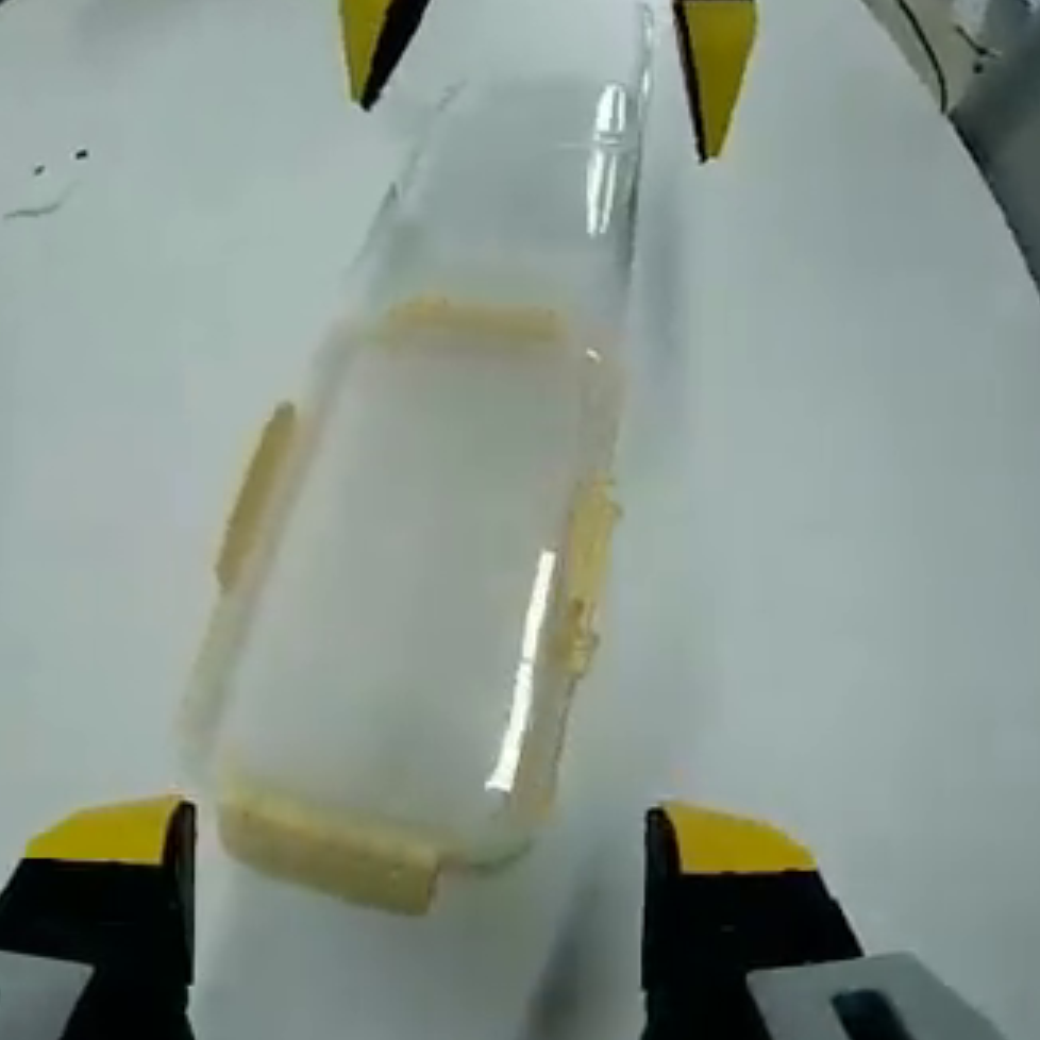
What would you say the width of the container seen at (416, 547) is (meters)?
0.119
